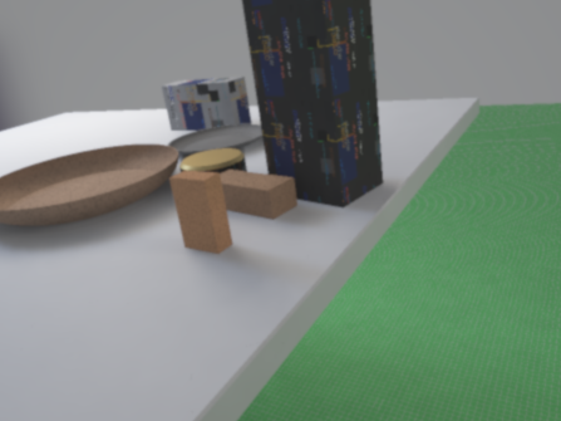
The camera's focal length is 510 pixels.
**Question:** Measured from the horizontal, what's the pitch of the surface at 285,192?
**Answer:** approx. 90°

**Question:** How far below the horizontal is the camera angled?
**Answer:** approx. 22°

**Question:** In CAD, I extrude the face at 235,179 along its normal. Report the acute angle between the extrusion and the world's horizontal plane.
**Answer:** approx. 88°

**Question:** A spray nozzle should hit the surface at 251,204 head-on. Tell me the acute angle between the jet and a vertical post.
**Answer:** approx. 90°

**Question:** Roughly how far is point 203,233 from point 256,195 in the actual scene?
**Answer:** approx. 8.4 centimetres

